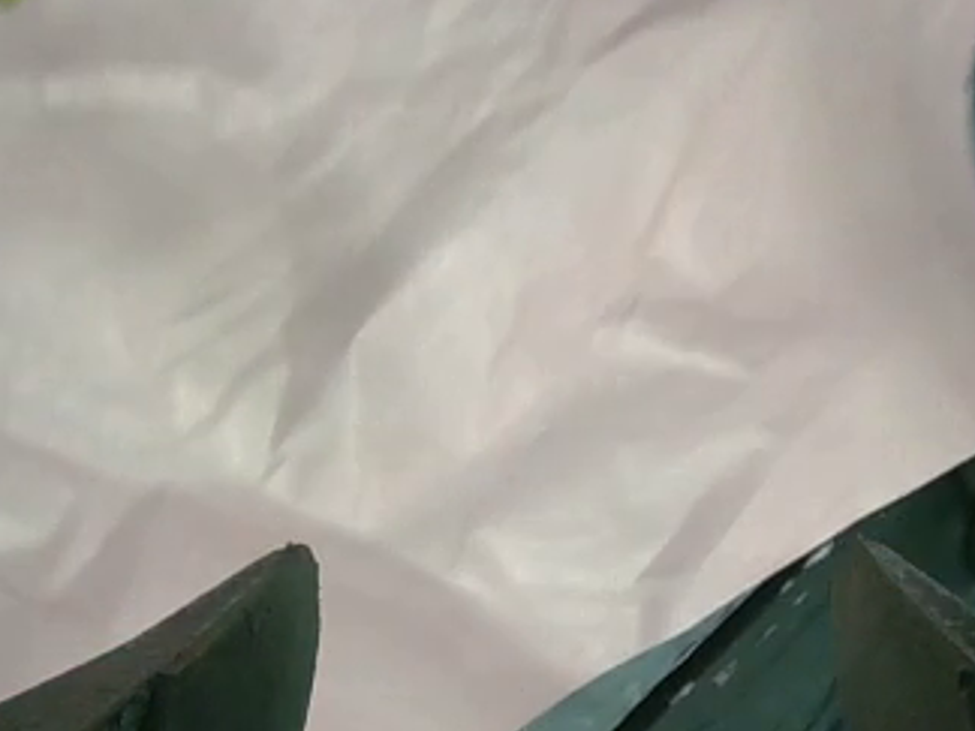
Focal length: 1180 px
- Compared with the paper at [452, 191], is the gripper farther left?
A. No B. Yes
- A
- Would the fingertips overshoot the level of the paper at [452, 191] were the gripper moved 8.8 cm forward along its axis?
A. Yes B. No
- B
